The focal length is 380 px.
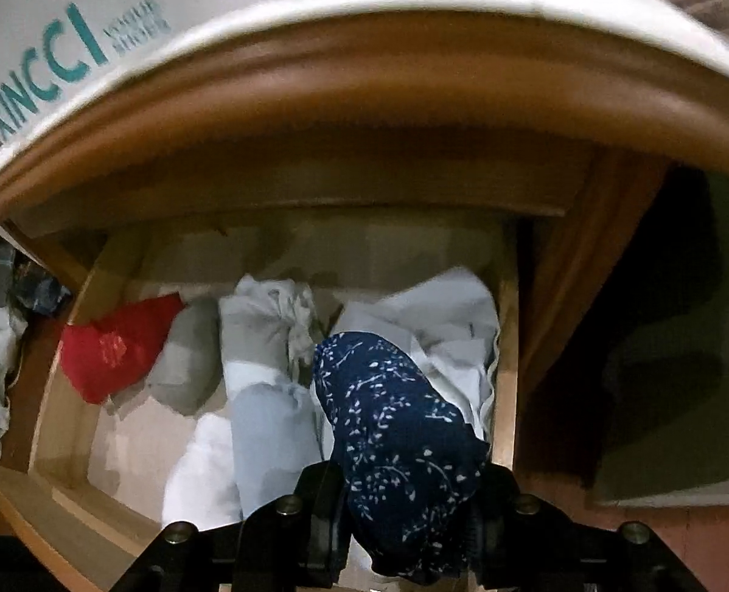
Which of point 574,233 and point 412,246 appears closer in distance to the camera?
point 574,233

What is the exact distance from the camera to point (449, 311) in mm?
231

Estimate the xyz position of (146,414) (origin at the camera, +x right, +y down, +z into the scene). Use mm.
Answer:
(-207, 103, 296)

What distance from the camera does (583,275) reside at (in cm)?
17.3

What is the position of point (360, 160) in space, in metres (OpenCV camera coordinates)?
(-0.003, -0.054, 0.143)

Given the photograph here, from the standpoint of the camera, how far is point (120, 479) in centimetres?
26.7

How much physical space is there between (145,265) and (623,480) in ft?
1.88

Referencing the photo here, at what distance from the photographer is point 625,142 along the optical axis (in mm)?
71

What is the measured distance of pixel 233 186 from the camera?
17.0cm

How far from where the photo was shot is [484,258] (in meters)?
0.30

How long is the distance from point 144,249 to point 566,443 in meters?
0.63

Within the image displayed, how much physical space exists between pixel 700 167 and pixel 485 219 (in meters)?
0.24

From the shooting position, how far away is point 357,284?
1.041ft

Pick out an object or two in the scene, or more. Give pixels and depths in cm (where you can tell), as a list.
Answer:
- grey roll (190,364): 27.0 cm
- white shoe box (104,35)
- light-blue roll (272,443): 20.9 cm
- open wooden drawer (62,412)

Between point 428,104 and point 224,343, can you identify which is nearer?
point 428,104

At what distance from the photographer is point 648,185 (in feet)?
0.37

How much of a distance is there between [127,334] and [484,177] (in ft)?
1.01

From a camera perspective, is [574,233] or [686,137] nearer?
[686,137]
